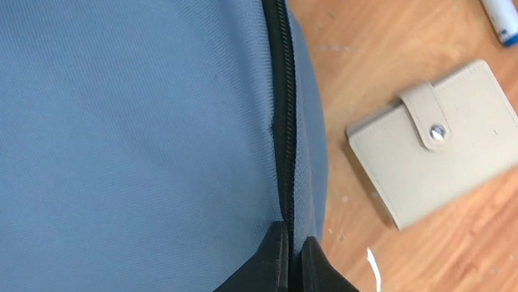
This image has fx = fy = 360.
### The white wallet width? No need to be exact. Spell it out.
ten centimetres

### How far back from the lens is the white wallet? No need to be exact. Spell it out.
twenty-three centimetres

